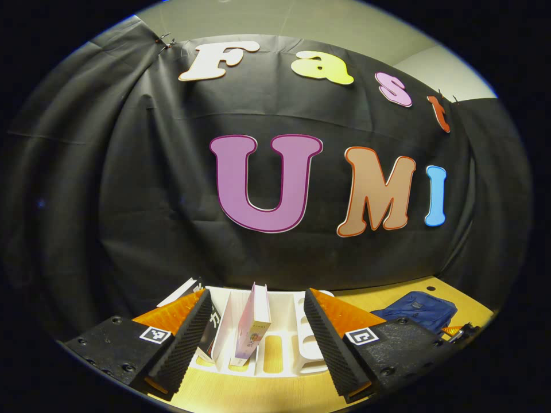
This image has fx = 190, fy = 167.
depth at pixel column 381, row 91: 18.7 inches
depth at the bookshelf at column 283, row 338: 15.7 inches
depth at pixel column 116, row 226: 15.4 inches
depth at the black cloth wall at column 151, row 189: 18.6 inches
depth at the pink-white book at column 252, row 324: 9.5 inches
